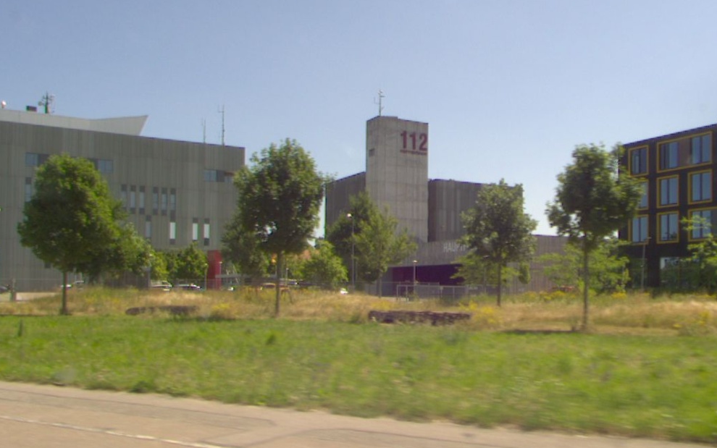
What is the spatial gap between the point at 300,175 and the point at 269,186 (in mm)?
1233

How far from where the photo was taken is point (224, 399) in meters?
8.51

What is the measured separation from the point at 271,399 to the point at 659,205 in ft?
222

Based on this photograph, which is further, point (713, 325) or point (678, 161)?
point (678, 161)

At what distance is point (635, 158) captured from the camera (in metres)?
72.0

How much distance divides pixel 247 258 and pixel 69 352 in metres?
44.3

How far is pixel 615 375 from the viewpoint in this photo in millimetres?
9666

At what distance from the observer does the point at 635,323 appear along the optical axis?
23.4m

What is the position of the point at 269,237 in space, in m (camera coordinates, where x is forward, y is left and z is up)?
(27.21, 3.28, -0.53)

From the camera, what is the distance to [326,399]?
320 inches

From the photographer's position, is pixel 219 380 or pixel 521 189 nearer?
pixel 219 380

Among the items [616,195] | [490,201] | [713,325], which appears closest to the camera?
[616,195]

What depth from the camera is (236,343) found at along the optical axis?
15.2m

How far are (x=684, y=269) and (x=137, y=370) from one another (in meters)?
64.2

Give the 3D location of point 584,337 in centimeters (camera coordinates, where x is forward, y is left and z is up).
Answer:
(1813, -596, -287)

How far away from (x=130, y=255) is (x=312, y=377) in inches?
1865

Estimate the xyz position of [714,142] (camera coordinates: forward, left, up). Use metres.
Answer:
(63.07, -32.72, 7.22)

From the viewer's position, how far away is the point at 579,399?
7.52m

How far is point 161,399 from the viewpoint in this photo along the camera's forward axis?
8.75 m

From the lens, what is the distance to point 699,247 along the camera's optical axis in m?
55.3

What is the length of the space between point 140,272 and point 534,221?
40.8m

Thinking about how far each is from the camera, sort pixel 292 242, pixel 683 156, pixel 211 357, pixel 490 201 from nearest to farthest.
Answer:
pixel 211 357 < pixel 292 242 < pixel 490 201 < pixel 683 156

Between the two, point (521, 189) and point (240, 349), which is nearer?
point (240, 349)
